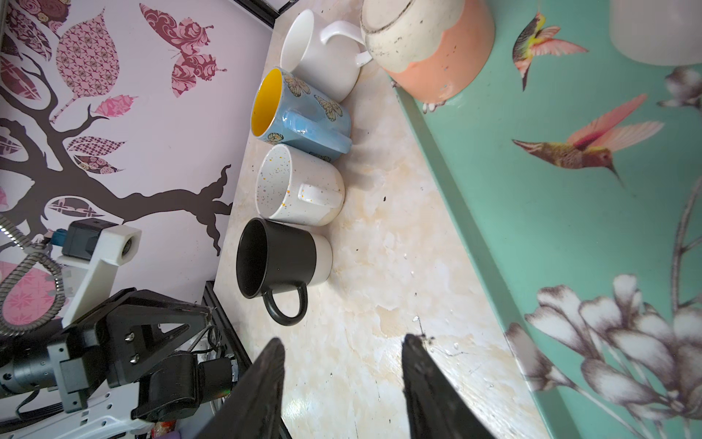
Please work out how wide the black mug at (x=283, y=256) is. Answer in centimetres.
roughly 11.2 cm

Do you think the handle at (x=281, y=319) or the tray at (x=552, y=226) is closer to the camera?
the tray

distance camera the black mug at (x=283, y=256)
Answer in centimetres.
roughly 28.5 cm

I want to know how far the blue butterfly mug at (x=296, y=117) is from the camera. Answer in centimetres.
roughly 26.8 cm

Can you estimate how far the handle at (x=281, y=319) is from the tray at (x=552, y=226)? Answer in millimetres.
roughly 265 mm

